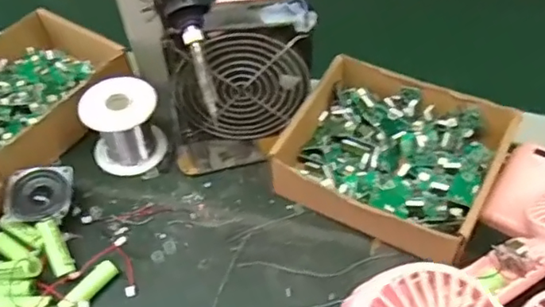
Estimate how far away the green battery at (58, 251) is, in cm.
46.1
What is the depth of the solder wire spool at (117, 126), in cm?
51.4
